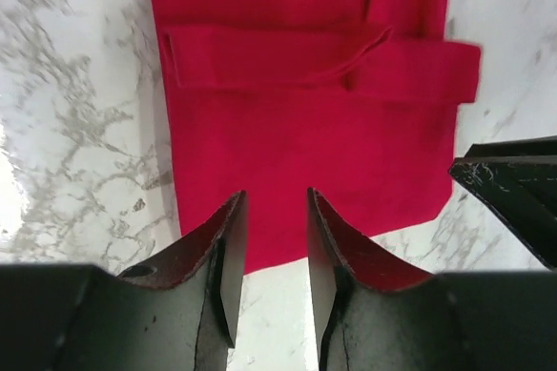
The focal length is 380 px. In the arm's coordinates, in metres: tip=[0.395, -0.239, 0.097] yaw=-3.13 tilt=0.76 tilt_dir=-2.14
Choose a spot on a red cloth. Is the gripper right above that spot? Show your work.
Red cloth: pixel (313, 74)
Spot straight below the gripper: (216, 155)
Error right in the picture: about 0.050 m
Error up in the picture: about 0.044 m
Picture right, in the arm's axes = (cos(yaw), sin(yaw)) = (cos(-3.13), sin(-3.13)) = (-1.000, -0.012)
Picture up, in the arm's axes = (-sin(yaw), cos(yaw)) = (0.012, -1.000)
Move = error right * picture right + error up * picture up = 0.050 * (-1.000, -0.012) + 0.044 * (0.012, -1.000) = (-0.049, -0.045) m
Goal = tip + move = (0.395, -0.239) + (-0.049, -0.045) = (0.346, -0.284) m
Length of the move = sqrt((-0.049)^2 + (-0.045)^2) = 0.067 m
Lined up (within 0.02 m)? 0.067 >= 0.02, so no
